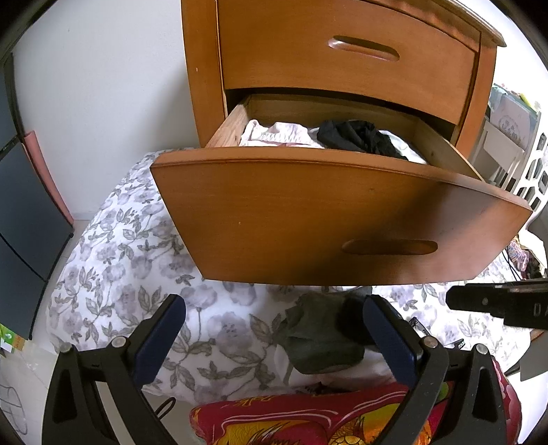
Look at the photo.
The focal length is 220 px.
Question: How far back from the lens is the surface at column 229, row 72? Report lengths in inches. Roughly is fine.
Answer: Approx. 9 inches

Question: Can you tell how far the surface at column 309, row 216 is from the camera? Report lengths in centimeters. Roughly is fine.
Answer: Approx. 15 centimeters

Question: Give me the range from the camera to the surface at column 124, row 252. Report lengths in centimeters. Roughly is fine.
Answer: Approx. 39 centimeters

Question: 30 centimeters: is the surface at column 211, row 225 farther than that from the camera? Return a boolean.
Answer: False

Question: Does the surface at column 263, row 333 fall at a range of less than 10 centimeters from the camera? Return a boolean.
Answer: False

